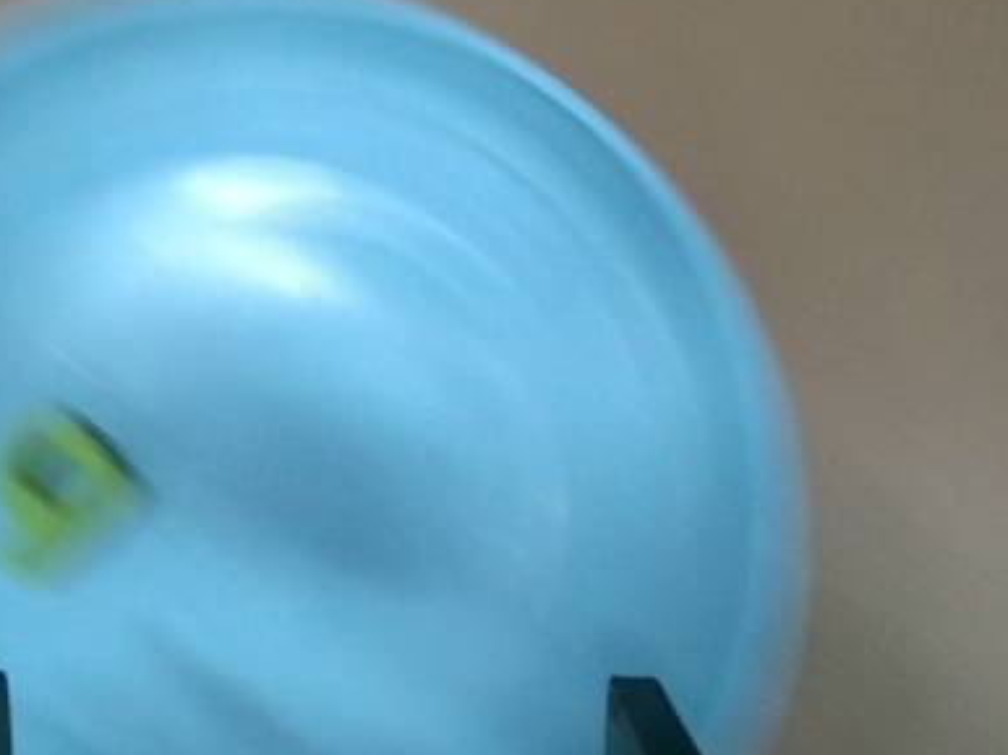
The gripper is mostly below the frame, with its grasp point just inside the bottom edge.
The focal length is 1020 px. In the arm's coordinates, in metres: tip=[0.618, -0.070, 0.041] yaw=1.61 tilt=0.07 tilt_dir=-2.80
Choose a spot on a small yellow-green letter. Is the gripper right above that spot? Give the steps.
Small yellow-green letter: at (63, 487)
Where the gripper would land: (325, 652)
Offset right in the picture ≈ -0.052 m
Offset up in the picture ≈ 0.035 m
Picture right, in the arm's axes = (cos(yaw), sin(yaw)) = (cos(1.61), sin(1.61)) = (-0.039, 0.999)
Picture up, in the arm's axes = (-sin(yaw), cos(yaw)) = (-0.999, -0.039)
Move = offset right × picture right + offset up × picture up = -0.052 × (-0.039, 0.999) + 0.035 × (-0.999, -0.039) = (-0.033, -0.053) m
New position = tip + move = (0.618, -0.070) + (-0.033, -0.053) = (0.585, -0.123) m
Distance to move = √((-0.033)² + (-0.053)²) = 0.062 m
Lined up (within 0.02 m)? 0.062 ≥ 0.02, so no
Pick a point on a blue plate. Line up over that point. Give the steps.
Blue plate: at (314, 212)
Where the gripper would land: (325, 652)
Offset right in the picture ≈ 0.000 m
Offset up in the picture ≈ 0.088 m
Picture right, in the arm's axes = (cos(yaw), sin(yaw)) = (cos(1.61), sin(1.61)) = (-0.039, 0.999)
Picture up, in the arm's axes = (-sin(yaw), cos(yaw)) = (-0.999, -0.039)
Move = offset right × picture right + offset up × picture up = 0.000 × (-0.039, 0.999) + 0.088 × (-0.999, -0.039) = (-0.088, -0.003) m
New position = tip + move = (0.618, -0.070) + (-0.088, -0.003) = (0.530, -0.073) m
Distance to move = √((-0.088)² + (-0.003)²) = 0.088 m
Lined up to begin with (within 0.02 m)? 0.088 ≥ 0.02, so no
